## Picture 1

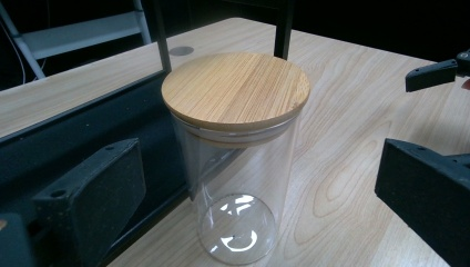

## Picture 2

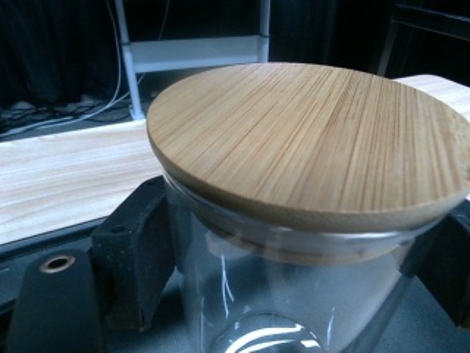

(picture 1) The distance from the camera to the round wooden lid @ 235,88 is 107 mm.
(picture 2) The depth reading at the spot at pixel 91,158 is 307 mm.
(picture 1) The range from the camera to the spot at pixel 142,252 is 178 mm.
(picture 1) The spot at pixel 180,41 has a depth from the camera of 518 mm.
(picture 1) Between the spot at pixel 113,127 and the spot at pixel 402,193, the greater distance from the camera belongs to the spot at pixel 113,127.
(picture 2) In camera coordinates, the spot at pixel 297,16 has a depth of 2050 mm.
